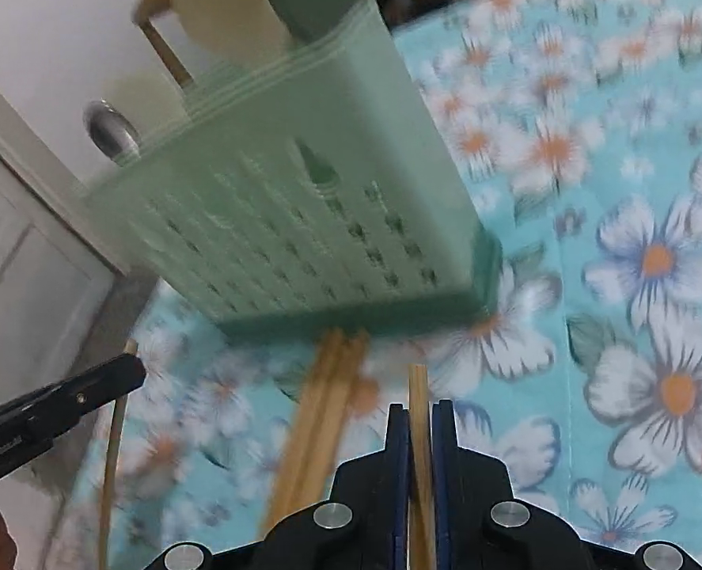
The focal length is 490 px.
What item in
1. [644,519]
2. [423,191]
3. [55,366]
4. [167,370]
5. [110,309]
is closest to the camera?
[644,519]

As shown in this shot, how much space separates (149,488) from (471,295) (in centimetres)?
22.1

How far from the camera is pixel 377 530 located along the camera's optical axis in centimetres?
7.5

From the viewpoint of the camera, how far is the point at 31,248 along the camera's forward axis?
1.430m

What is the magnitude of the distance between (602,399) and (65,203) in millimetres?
1751

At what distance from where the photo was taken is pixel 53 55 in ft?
4.000

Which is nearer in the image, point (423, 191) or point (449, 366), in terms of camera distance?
point (423, 191)

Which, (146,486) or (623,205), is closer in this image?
(623,205)

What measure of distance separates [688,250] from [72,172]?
159.0 centimetres

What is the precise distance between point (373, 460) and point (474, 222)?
15.3cm

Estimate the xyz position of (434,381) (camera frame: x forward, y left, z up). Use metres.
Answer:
(0.208, -0.036, -0.042)

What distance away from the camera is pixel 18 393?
1.331m

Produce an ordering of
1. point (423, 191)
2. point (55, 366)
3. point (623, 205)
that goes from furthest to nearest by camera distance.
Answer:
1. point (55, 366)
2. point (623, 205)
3. point (423, 191)

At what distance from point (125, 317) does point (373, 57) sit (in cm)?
158.3

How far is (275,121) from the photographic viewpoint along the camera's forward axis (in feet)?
0.528

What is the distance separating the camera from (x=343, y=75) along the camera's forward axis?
141 millimetres

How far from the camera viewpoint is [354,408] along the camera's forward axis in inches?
8.74

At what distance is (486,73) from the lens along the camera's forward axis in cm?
33.8

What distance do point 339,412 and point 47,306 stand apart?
164.3 centimetres

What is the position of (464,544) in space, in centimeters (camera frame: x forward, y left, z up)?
(6.9, -1.7, -4.2)

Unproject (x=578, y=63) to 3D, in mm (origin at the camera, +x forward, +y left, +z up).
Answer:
(288, -153, 157)

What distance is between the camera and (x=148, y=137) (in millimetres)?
258

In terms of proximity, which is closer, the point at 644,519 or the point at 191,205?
the point at 644,519
